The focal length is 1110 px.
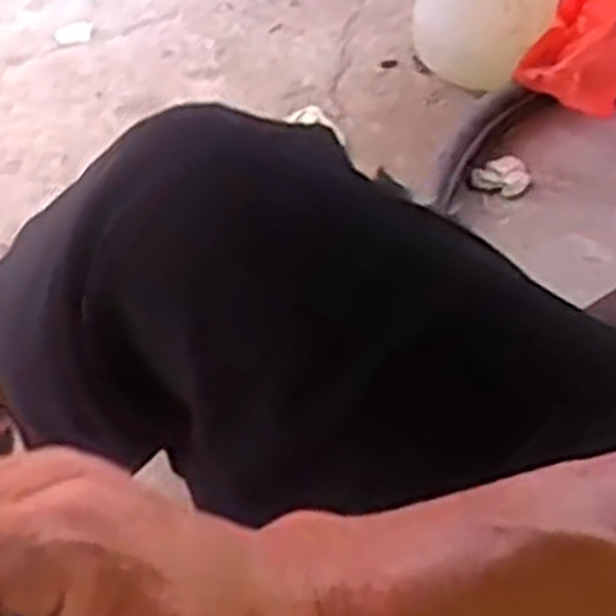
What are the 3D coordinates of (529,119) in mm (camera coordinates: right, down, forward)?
(256, -217, 1259)

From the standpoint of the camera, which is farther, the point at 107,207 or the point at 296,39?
the point at 296,39

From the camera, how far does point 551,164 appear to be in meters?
1.244

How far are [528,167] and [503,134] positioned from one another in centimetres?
4.8

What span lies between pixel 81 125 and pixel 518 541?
3.449 feet

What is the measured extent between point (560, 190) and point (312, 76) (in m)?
0.328

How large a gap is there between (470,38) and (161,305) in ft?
2.910

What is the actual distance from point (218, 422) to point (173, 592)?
224 mm

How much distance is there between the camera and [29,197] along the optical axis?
1.244m

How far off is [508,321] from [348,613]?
208mm

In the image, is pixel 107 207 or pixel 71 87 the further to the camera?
pixel 71 87

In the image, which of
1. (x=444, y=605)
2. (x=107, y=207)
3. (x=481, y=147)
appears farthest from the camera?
(x=481, y=147)

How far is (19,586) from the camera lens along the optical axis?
249mm

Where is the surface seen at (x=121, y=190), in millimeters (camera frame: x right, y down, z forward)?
(-79, -50, 472)

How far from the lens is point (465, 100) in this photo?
1279 mm

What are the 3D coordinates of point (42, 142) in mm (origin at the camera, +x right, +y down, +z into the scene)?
(-303, -190, 1279)

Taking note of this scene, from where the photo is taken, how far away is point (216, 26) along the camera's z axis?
1364 mm

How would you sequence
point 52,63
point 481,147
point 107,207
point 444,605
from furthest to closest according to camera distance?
point 52,63, point 481,147, point 107,207, point 444,605

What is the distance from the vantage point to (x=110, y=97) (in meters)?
1.314

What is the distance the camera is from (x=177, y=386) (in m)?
0.487

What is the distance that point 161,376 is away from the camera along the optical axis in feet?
1.606

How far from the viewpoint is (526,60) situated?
1.259m

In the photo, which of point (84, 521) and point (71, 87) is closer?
point (84, 521)
